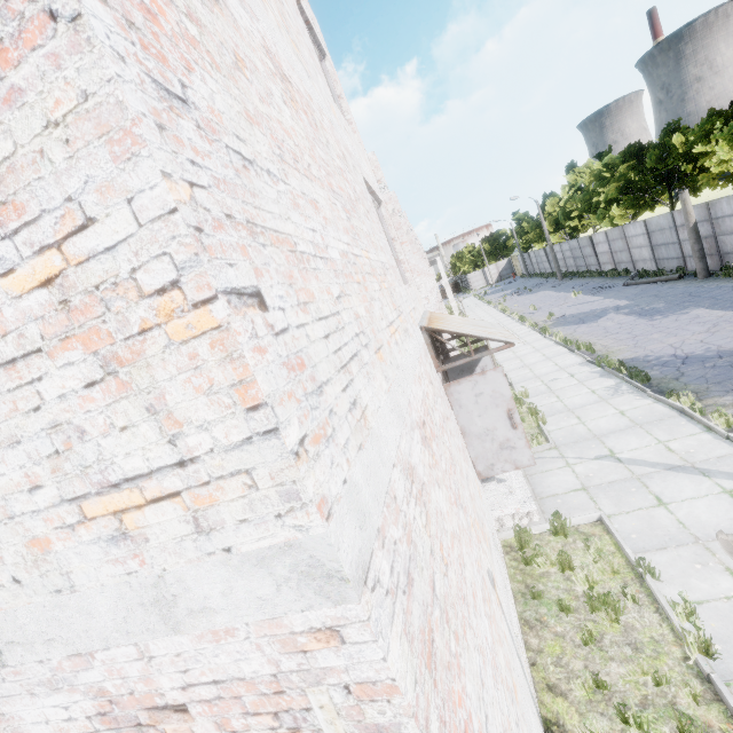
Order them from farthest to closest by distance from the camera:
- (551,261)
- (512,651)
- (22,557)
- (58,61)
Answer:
(551,261) > (512,651) > (22,557) > (58,61)

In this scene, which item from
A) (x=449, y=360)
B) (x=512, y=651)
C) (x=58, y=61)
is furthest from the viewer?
(x=449, y=360)

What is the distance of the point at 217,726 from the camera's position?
164 centimetres

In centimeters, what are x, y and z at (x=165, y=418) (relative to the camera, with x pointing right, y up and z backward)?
(-71, -18, -130)

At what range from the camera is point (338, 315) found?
2.29 m

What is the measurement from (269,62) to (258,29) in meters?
0.30

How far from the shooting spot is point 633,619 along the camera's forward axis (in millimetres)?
5102

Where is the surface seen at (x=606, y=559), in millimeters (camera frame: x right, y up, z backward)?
(4015, -3229, -6133)

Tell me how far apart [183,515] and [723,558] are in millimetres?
7537

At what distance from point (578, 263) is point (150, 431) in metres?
45.0

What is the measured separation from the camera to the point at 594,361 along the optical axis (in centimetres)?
1414

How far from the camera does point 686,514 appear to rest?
634cm

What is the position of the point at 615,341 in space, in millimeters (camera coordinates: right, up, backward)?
(10663, 1054, -15688)

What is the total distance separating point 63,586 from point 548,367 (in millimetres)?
17134

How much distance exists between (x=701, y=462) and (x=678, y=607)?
12.8 feet

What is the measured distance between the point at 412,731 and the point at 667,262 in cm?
3080

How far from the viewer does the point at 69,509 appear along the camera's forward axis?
4.91 ft

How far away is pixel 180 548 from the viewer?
143 centimetres

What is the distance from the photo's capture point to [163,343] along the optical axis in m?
1.23

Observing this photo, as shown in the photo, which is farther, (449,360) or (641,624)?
(449,360)

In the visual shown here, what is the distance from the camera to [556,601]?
227 inches

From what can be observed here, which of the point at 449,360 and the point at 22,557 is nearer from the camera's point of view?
the point at 22,557

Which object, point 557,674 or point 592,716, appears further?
point 557,674
